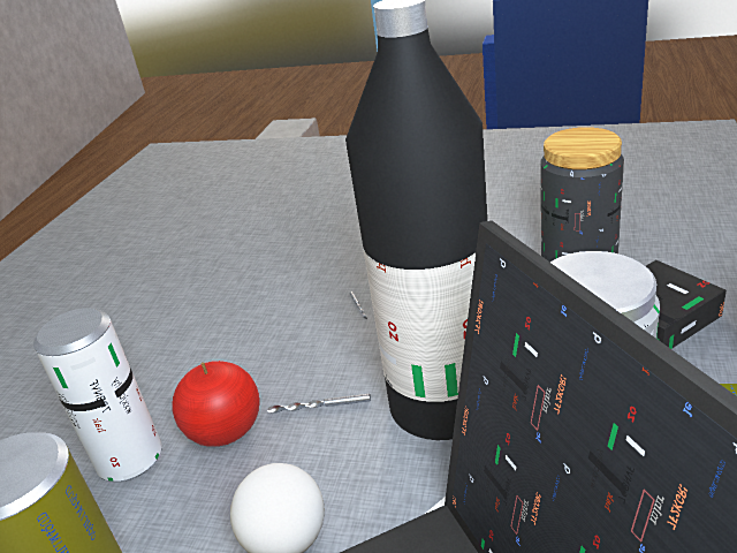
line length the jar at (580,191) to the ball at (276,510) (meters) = 0.40
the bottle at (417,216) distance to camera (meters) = 0.43
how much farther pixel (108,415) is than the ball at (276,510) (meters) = 0.08
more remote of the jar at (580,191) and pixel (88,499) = jar at (580,191)
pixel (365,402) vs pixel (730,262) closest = pixel (365,402)
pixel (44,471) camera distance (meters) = 0.38
